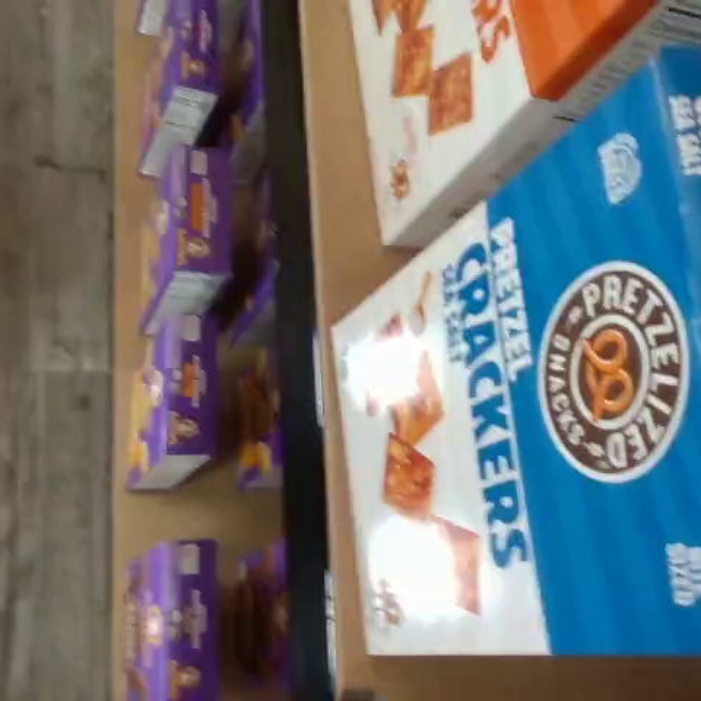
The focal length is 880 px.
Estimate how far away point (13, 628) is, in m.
0.939
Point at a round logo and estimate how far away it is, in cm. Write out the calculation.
Pixel: (615, 343)
Edge pixels: (614, 262), (614, 481)
Apparent size = 481 - 262 = 219 px
Actual size ≈ 5.6 cm
Depth = focal length × actual size / apparent size = 880 × 5.6 / 219 = 22.5 cm
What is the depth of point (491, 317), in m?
0.275
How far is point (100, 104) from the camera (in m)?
1.158
